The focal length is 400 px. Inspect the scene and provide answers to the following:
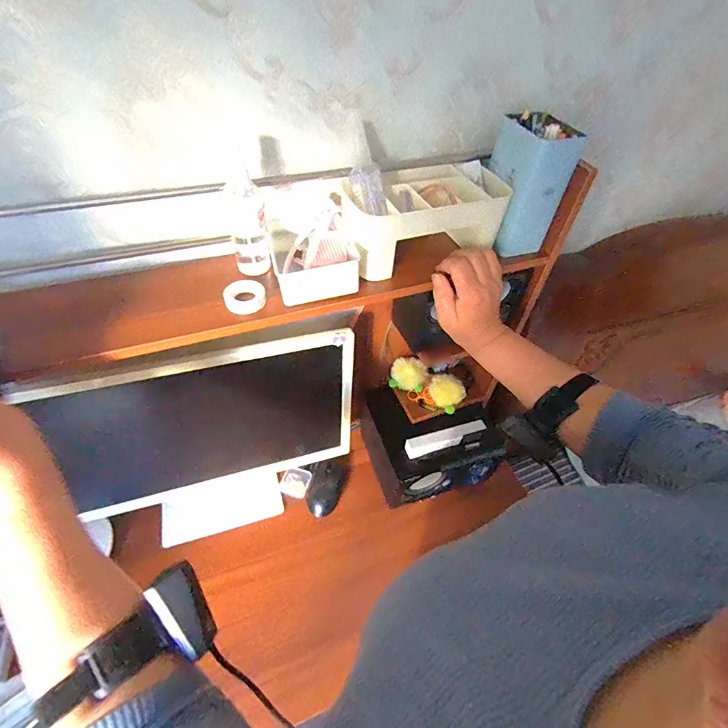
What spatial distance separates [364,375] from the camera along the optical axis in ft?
2.597

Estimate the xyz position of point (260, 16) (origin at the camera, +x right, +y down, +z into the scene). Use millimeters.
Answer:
(-94, -317, 363)

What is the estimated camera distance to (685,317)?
1.079 metres

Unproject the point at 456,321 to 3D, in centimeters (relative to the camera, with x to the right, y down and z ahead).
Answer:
(11.6, -5.4, 49.8)

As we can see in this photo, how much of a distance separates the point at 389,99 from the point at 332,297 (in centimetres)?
23.5

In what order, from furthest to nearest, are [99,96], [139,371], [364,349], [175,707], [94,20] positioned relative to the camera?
[364,349] → [139,371] → [99,96] → [94,20] → [175,707]

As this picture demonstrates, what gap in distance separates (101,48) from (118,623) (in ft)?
1.567

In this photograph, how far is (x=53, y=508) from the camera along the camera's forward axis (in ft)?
1.029

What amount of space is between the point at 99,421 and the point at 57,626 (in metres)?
0.419

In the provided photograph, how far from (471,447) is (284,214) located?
51.4 centimetres

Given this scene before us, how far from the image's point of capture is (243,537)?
0.741 m

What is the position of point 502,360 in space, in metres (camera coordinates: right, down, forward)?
(0.176, -0.005, 0.504)

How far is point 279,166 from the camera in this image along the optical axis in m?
0.460

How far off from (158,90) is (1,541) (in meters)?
0.408

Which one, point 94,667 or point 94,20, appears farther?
point 94,20

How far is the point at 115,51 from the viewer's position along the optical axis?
13.79 inches

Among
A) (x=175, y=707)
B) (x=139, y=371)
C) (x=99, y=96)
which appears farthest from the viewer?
(x=139, y=371)

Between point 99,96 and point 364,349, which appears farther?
point 364,349

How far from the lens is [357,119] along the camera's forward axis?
440mm

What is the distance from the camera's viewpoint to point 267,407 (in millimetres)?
719

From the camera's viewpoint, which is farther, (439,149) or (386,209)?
(439,149)

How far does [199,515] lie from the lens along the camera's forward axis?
76.7 centimetres

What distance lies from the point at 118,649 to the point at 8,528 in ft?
0.398
